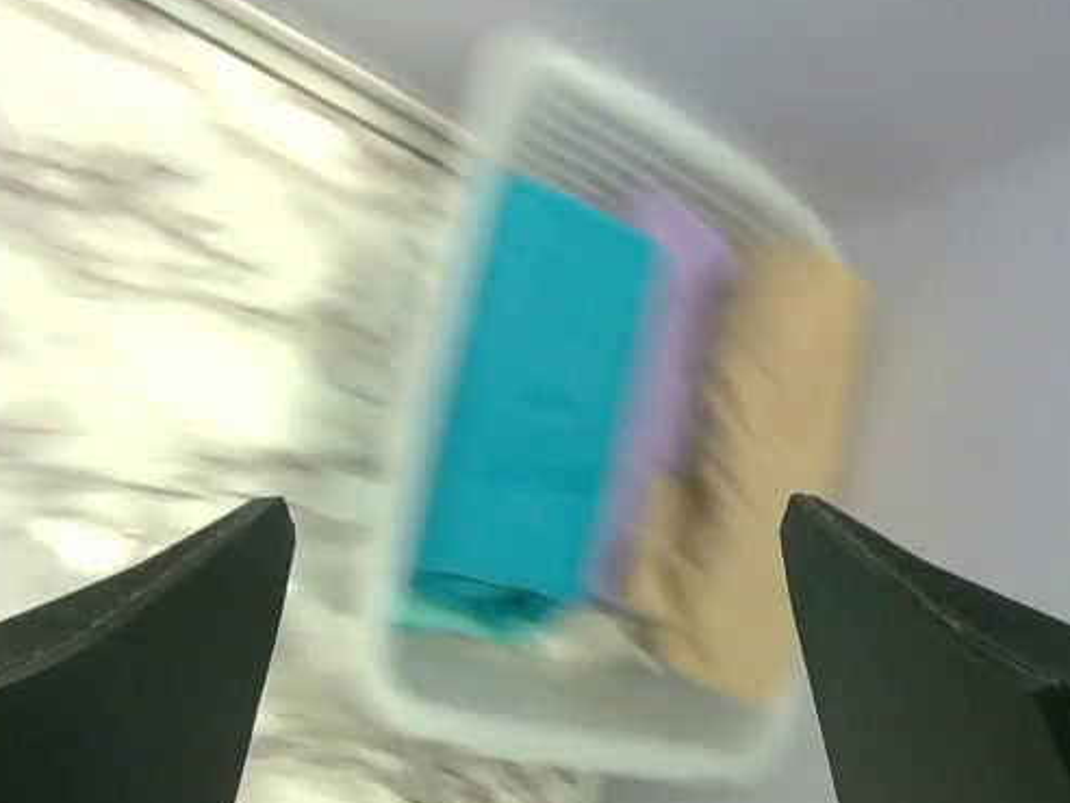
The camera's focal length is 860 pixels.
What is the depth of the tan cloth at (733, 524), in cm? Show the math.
True span ≈ 26.0 cm
Edges: (695, 679), (802, 245)
Apparent span = √((802 − 695)² + (679 − 245)²) = 447 px
Depth = focal length × true span ÷ apparent span = 860 × 26.0 ÷ 447 = 50.0 cm
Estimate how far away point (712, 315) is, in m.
0.499
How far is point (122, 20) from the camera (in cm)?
42.0
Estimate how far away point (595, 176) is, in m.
0.491
